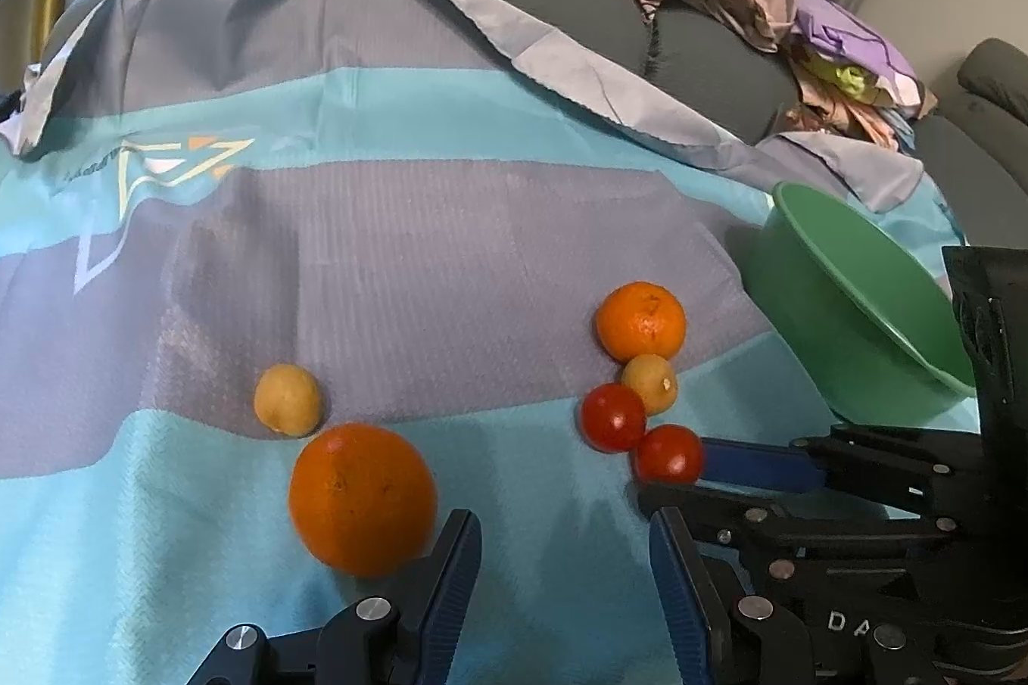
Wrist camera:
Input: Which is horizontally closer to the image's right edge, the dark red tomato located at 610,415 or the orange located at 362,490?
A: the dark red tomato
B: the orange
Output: A
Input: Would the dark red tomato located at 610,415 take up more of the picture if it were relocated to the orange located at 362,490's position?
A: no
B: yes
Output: B
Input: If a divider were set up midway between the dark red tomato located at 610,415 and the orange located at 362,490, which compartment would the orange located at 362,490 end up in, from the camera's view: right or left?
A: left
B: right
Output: A
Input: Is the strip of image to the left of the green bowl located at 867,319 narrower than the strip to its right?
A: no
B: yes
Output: A
